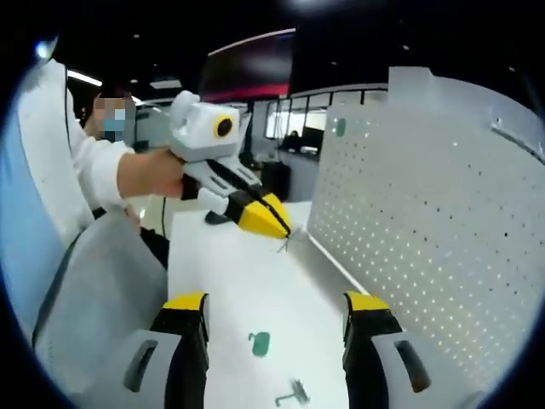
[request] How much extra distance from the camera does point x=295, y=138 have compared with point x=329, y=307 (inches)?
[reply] 95.8 inches
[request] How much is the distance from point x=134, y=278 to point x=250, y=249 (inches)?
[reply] 11.3 inches
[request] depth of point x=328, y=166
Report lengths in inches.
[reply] 16.6 inches
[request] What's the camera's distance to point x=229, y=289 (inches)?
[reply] 12.5 inches
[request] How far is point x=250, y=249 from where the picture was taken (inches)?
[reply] 17.5 inches
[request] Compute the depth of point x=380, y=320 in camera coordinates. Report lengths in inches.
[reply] 2.5 inches
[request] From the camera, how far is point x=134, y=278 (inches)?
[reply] 8.5 inches
